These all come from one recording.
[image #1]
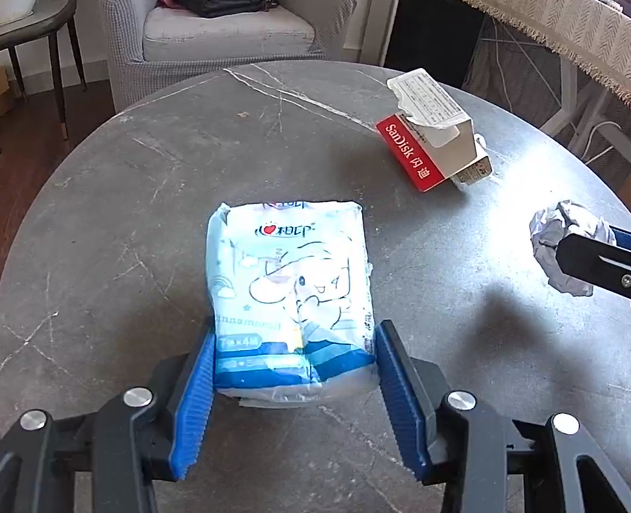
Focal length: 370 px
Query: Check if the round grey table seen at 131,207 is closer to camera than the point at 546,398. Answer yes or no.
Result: No
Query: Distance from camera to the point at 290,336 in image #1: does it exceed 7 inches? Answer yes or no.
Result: No
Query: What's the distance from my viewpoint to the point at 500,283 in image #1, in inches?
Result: 7.5 inches
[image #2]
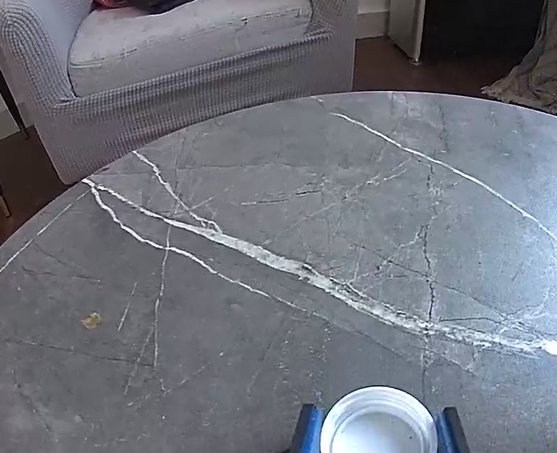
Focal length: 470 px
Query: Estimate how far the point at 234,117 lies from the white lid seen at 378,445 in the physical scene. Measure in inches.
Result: 7.4 inches
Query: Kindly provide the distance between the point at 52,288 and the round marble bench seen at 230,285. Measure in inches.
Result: 3.1 inches
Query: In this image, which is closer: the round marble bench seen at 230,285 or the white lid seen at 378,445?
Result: The white lid
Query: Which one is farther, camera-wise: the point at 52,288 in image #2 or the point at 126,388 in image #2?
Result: The point at 52,288 in image #2
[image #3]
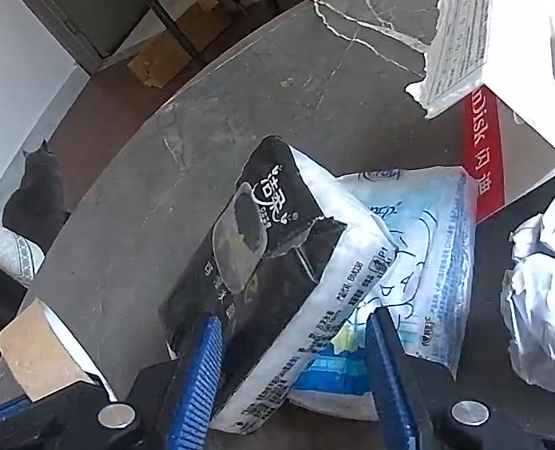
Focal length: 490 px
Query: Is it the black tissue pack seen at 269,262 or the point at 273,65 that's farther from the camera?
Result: The point at 273,65
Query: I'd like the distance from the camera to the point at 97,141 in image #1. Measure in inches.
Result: 8.6 inches
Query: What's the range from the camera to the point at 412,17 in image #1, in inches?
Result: 49.2 inches
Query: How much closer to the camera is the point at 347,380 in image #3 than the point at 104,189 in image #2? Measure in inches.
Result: 4.1 inches
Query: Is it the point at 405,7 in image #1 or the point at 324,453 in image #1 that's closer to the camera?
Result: The point at 324,453 in image #1
